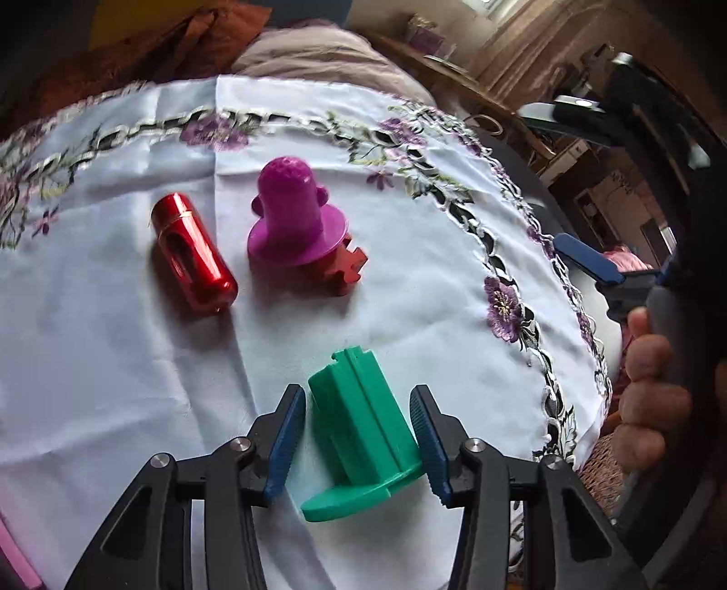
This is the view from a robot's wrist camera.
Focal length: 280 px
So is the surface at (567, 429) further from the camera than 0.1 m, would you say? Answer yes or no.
yes
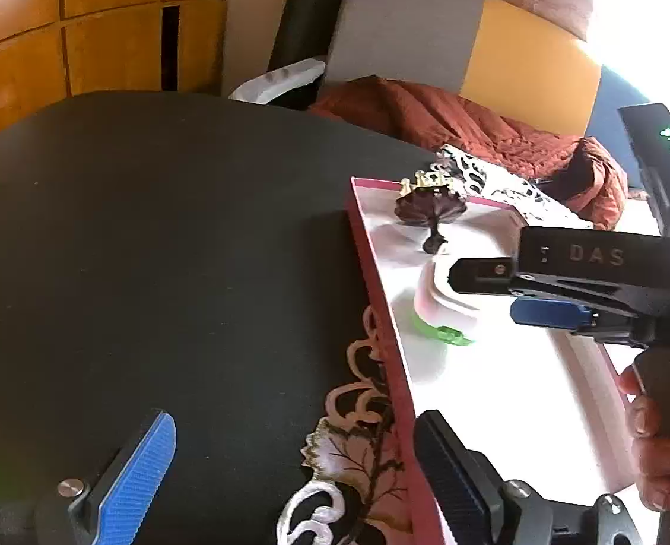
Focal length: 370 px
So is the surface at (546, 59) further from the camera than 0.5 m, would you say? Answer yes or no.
yes
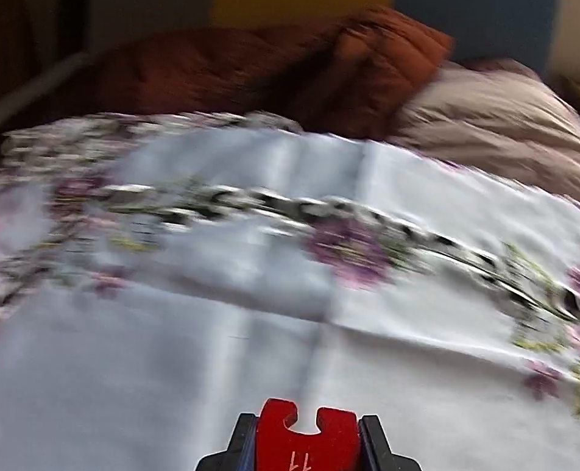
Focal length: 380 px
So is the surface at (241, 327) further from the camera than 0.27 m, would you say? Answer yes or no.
no
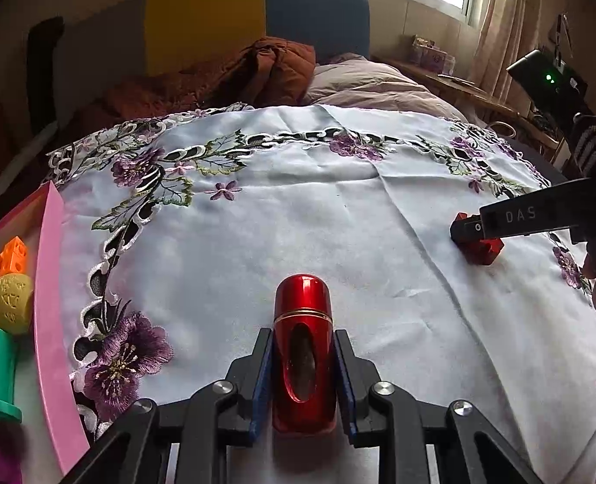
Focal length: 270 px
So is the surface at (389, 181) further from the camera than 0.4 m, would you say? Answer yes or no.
no
